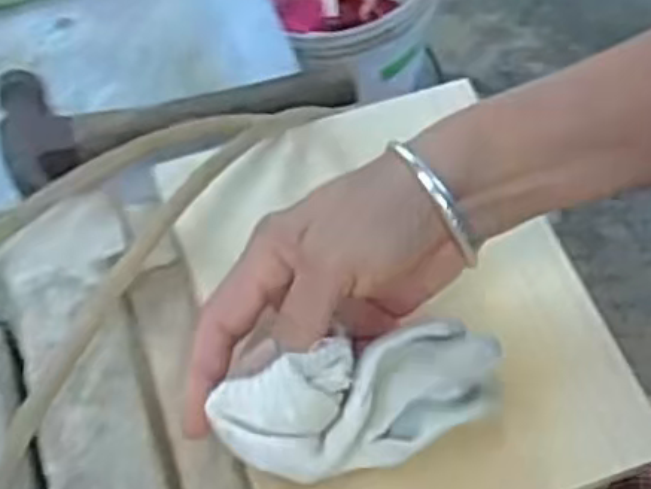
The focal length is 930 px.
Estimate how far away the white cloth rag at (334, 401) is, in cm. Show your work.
Edges: (209, 423), (501, 363)
Physical span: about 11.5 cm
Apparent span = sqrt((501 - 209)^2 + (423 - 363)^2) = 298 px
Distance = focal length * physical span / apparent span = 930 * 11.5 / 298 = 35.9 cm
